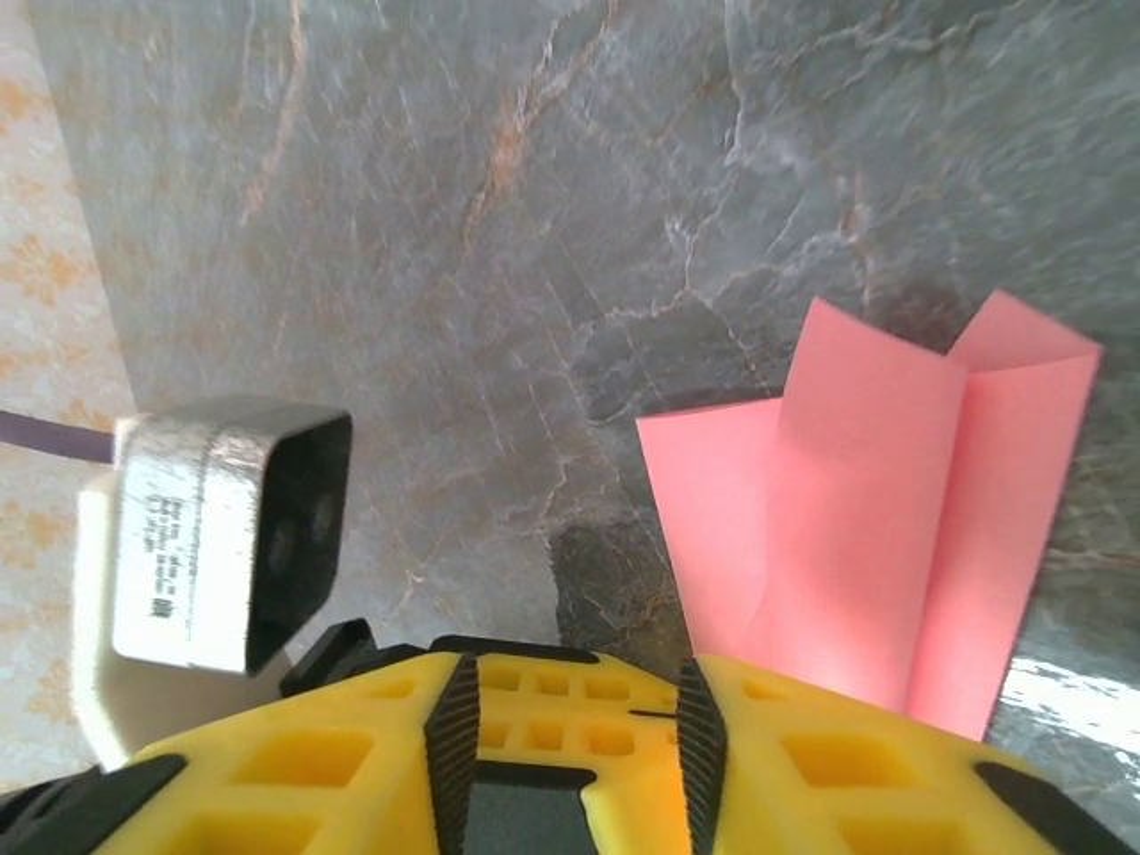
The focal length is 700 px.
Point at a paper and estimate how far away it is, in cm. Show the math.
Pixel: (857, 521)
Edges: (662, 415), (1046, 534)
Apparent span = √((1046 − 662)² + (534 − 415)²) = 402 px
Real span ≈ 6.7 cm
Depth = focal length × real span ÷ apparent span = 700 × 6.7 ÷ 402 = 11.7 cm
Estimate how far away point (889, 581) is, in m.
0.107
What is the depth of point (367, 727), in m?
0.069
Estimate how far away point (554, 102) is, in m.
0.142
